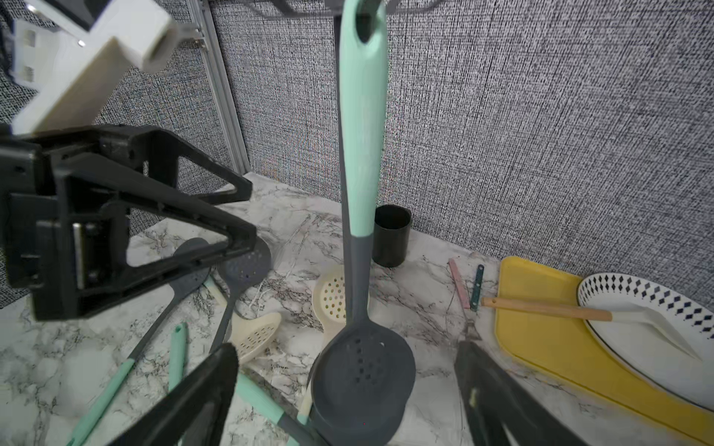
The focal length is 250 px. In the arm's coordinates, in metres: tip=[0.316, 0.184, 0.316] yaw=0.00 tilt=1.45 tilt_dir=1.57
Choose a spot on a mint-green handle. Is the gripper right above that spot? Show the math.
Mint-green handle: pixel (363, 168)
Spot straight below the gripper: below the image
Offset right in the image ≈ 0.008 m
Offset up in the image ≈ 0.074 m
Image right, in the arm's axes = (cos(yaw), sin(yaw)) = (cos(0.00), sin(0.00)) = (1.000, 0.000)
Image up, in the arm's axes = (-sin(yaw), cos(yaw)) = (0.000, 1.000)
Move = offset right × image right + offset up × image up = 0.008 × (1.000, 0.000) + 0.074 × (0.000, 1.000) = (0.008, 0.074) m
Target = tip + move = (0.316, 0.184) + (0.008, 0.074) = (0.324, 0.258) m
Length of the move = √(0.008² + 0.074²) = 0.074 m
Lined up (within 0.02 m)? 0.074 ≥ 0.02, so no
